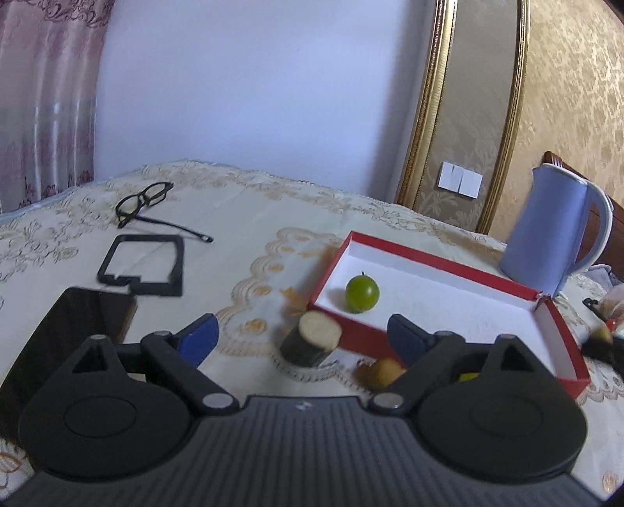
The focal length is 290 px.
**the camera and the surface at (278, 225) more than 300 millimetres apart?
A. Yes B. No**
A.

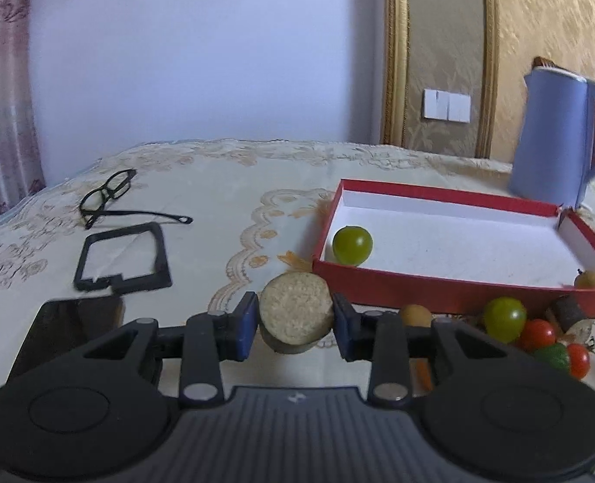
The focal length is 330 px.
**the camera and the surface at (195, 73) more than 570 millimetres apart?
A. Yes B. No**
A.

